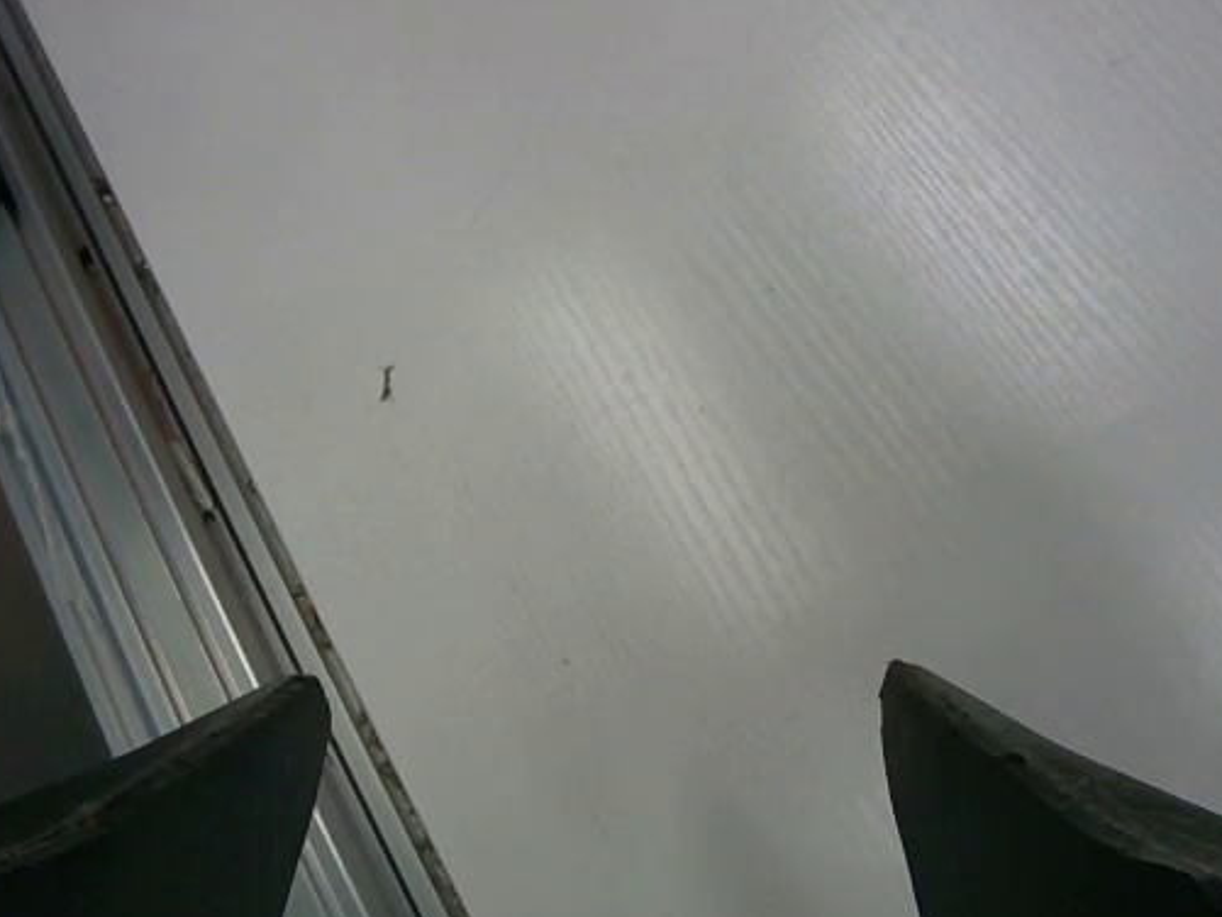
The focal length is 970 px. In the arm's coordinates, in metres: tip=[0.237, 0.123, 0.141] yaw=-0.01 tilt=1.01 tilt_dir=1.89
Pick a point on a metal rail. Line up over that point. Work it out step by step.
Metal rail: at (118, 586)
Where the gripper would land: (820, 661)
Error right in the picture ≈ -0.292 m
Error up in the picture ≈ 0.027 m
Picture right, in the arm's axes = (cos(yaw), sin(yaw)) = (cos(-0.01), sin(-0.01)) = (1.000, -0.010)
Picture up, in the arm's axes = (-sin(yaw), cos(yaw)) = (0.010, 1.000)
Move = error right × picture right + error up × picture up = -0.292 × (1.000, -0.010) + 0.027 × (0.010, 1.000) = (-0.292, 0.030) m
Target = tip + move = (0.237, 0.123) + (-0.292, 0.030) = (-0.055, 0.153) m
Distance to move = √((-0.292)² + 0.030²) = 0.294 m
Lined up to begin with (within 0.02 m)? 0.294 ≥ 0.02, so no
